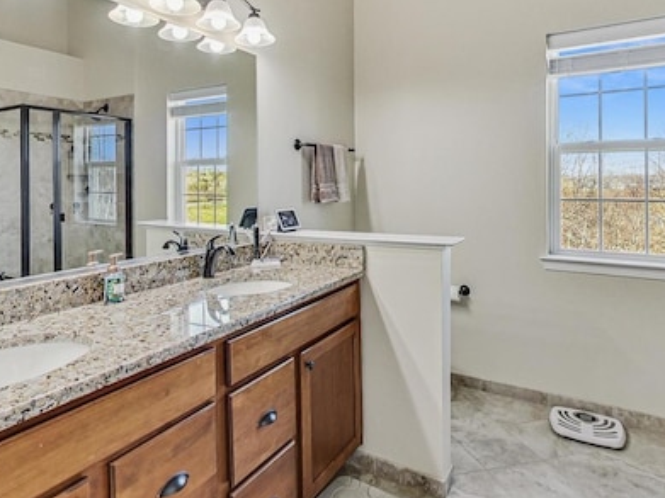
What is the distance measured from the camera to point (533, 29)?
2496mm

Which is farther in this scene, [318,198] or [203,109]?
[318,198]

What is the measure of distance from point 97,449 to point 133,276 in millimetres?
829

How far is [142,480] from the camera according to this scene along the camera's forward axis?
1.17m

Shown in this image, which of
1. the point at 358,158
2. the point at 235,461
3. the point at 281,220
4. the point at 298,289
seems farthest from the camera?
the point at 358,158

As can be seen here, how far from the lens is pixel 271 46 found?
243 centimetres

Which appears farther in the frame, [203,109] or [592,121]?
[592,121]

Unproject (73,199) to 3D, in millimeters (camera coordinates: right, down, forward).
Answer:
(-886, -176, 1657)

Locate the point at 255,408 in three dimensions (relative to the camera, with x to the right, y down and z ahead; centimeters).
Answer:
(-23, 49, 152)

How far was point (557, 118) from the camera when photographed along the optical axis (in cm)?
256

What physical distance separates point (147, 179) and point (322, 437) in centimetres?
122

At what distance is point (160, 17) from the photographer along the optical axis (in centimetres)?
188

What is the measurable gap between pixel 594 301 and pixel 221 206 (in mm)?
2020

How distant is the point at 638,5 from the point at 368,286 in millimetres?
1982

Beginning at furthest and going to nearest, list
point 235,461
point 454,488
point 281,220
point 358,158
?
point 358,158 > point 281,220 > point 454,488 > point 235,461

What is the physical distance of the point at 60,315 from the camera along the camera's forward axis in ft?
4.91

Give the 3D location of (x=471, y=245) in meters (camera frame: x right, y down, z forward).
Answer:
(0.85, -0.03, 2.84)

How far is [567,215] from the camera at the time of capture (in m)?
2.62

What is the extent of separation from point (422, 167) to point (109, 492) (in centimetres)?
238

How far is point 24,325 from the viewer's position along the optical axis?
1.40 meters

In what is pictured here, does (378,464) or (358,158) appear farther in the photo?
(358,158)

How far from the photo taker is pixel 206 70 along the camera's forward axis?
2.11 m

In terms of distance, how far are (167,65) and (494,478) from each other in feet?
7.42
